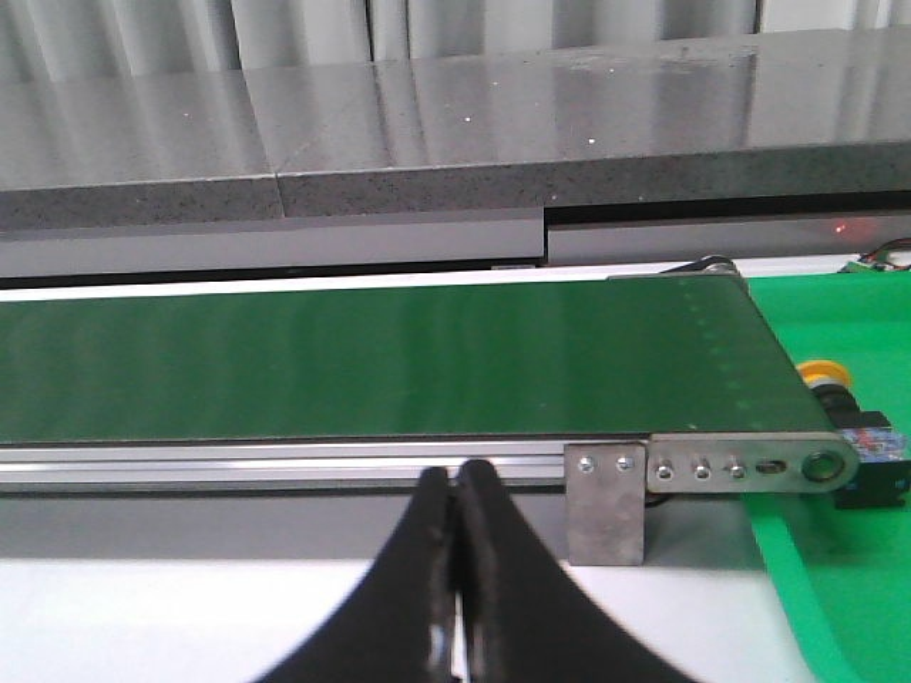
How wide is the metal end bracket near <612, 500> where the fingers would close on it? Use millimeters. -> 31 millimeters
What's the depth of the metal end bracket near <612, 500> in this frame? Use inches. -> 11.2 inches
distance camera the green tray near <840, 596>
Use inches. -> 10.6 inches
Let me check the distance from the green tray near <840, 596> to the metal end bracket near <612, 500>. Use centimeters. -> 9.1 centimeters
